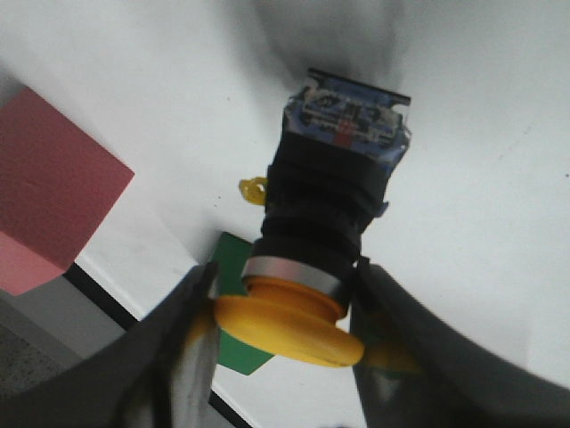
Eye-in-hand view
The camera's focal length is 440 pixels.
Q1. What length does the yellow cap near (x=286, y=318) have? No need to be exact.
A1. About 3 cm.

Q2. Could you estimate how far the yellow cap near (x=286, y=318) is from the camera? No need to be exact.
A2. About 9 cm.

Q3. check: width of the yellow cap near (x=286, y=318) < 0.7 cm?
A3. Nope.

